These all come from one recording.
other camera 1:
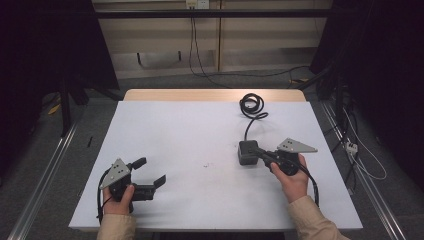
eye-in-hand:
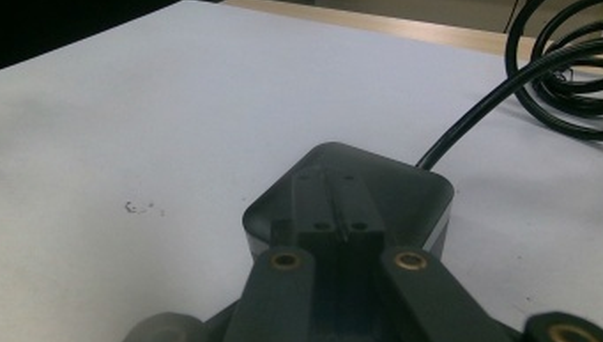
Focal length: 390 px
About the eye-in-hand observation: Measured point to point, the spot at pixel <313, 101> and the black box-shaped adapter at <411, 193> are 18 cm apart.
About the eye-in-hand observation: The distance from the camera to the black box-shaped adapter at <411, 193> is 13 cm.
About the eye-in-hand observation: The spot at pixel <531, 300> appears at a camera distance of 16 cm.
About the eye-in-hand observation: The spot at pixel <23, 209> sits 24 cm from the camera.
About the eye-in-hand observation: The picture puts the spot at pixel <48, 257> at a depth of 20 cm.
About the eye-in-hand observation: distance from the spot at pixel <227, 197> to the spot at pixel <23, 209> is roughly 13 cm
